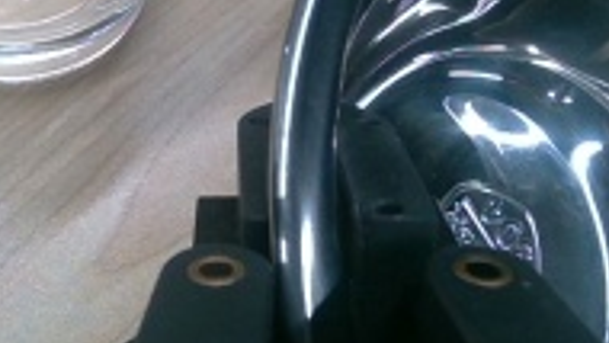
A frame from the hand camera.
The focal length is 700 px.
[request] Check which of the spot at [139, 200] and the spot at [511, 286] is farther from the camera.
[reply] The farther one is the spot at [139, 200].
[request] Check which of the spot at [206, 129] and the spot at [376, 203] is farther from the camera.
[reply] The farther one is the spot at [206, 129].
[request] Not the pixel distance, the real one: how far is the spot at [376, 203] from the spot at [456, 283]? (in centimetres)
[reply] I get 1.2 cm.
